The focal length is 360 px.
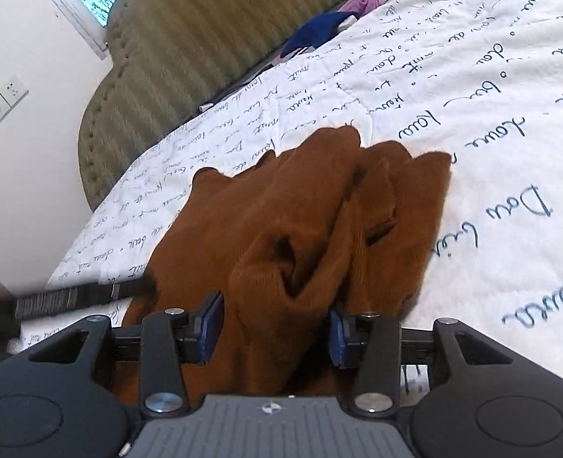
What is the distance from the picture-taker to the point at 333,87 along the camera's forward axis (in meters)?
0.448

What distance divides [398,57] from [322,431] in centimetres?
44.9

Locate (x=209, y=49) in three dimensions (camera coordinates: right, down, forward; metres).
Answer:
(-0.264, -0.662, 1.185)

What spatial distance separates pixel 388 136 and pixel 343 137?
0.071 metres

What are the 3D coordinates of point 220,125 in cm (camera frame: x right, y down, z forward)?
(-11.1, -19.0, 62.9)

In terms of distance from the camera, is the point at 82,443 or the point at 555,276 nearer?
the point at 82,443

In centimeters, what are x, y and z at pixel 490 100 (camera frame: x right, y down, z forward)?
(16.4, -9.8, 23.1)

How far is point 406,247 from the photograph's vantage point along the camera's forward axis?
17.8 cm

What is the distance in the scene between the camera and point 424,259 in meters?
0.176

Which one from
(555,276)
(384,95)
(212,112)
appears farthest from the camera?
(212,112)

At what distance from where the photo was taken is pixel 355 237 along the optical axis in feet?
0.604

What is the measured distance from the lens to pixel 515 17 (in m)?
0.274

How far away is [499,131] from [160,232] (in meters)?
0.392

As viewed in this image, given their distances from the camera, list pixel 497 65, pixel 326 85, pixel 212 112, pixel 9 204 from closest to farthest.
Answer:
1. pixel 497 65
2. pixel 326 85
3. pixel 212 112
4. pixel 9 204

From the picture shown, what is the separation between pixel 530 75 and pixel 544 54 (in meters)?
0.033

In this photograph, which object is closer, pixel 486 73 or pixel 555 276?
pixel 555 276

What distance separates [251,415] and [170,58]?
4.262 ft

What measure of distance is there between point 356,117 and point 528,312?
27.3 centimetres

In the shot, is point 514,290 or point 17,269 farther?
point 17,269

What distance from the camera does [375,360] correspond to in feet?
0.241

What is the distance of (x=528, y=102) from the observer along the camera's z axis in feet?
0.661

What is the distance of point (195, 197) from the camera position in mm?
392

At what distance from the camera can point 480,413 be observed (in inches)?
2.00
